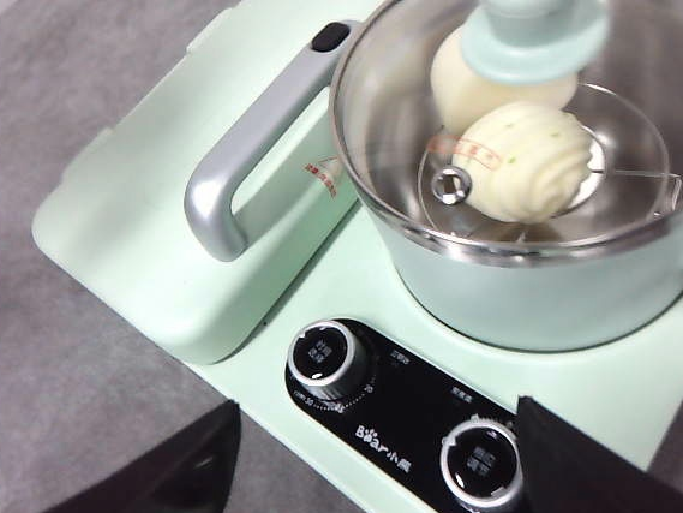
**Question:** Estimate the real-world distance between the lid knob located at (x=528, y=36) and the ridged bun located at (x=523, y=157). (Unit: inches) Answer in JSON.
**Answer:** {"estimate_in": 2.0}

**Question:** narrower than 1 inch, the ridged bun located at (x=523, y=157)? Answer in JSON.
**Answer:** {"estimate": false}

**Question:** Which lies at the greater depth: the ridged bun located at (x=523, y=157) or the lid knob located at (x=528, y=36)? Answer in JSON.
**Answer:** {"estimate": "ridged bun"}

